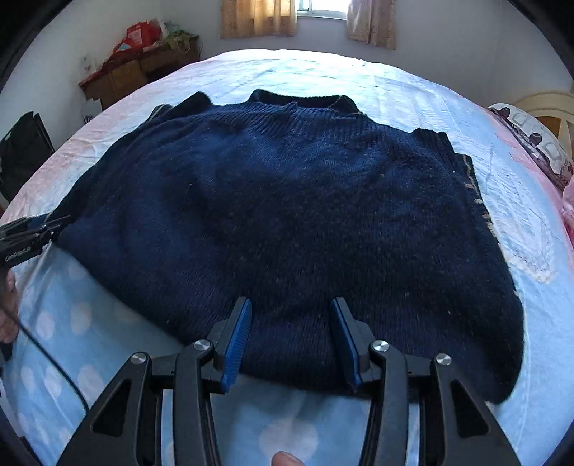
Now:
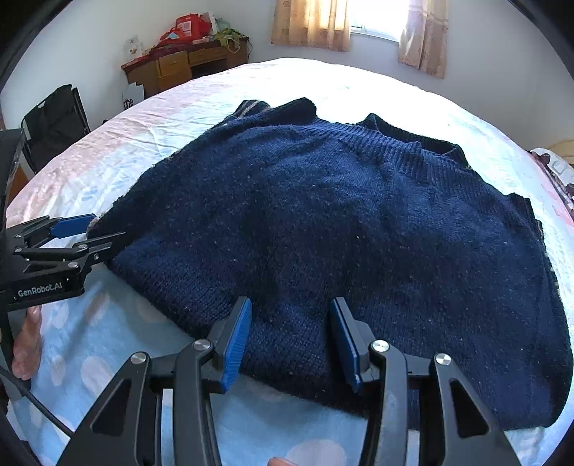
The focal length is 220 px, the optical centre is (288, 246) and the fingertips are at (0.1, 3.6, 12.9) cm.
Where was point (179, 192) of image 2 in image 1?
[110, 190]
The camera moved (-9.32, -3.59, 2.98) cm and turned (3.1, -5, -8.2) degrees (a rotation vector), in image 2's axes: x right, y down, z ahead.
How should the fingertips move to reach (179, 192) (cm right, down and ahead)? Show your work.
Match in image 1: (110, 190)
Lens distortion: too large to triangulate
Estimated depth ~ 15.3 cm
Right of the camera ~ -8.5 cm
Down from the camera ~ -4.2 cm
Offset = (right, down, depth) - fingertips = (-8.5, -4.2, 15.3) - (0.1, 3.6, 12.9) = (-8.6, -7.8, 2.4) cm
Between the fingers? no
